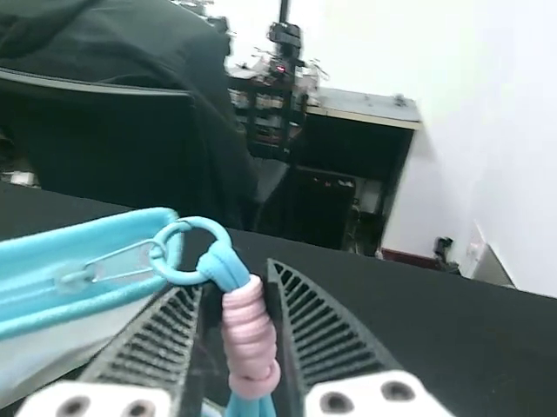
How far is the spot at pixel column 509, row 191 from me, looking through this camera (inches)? around 49.9 inches
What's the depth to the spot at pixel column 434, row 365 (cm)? around 30.3 centimeters
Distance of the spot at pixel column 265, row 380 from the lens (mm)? around 122 millimeters
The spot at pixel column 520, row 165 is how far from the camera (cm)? around 122.6 centimeters
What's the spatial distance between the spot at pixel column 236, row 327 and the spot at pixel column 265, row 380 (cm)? around 2.0 centimeters
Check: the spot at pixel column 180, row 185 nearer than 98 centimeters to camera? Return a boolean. true
